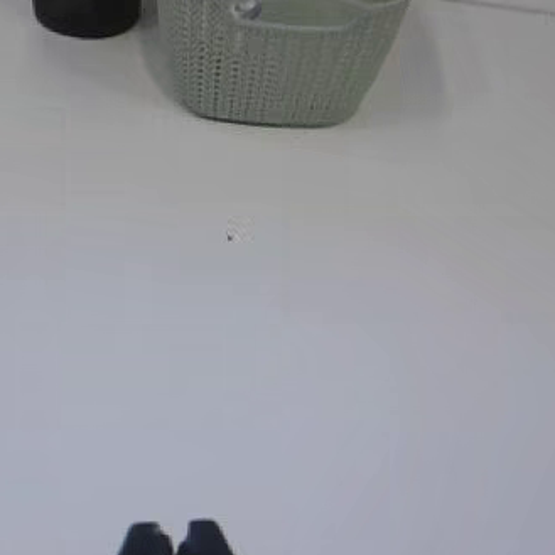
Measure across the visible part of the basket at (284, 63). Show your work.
Actual size ≈ 12.7 cm
Edge pixels: (172, 63), (380, 63)
Apparent size = 380 - 172 = 208 px
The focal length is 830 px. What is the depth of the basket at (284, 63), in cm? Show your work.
Depth = focal length * actual size / apparent size = 830 * 12.7 / 208 = 50.7 cm
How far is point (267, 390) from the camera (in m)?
0.410
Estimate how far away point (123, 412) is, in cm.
39.7
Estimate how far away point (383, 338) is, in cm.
43.5
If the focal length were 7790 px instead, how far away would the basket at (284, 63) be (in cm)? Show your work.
Depth = focal length * actual size / apparent size = 7790 * 12.7 / 208 = 475.6 cm
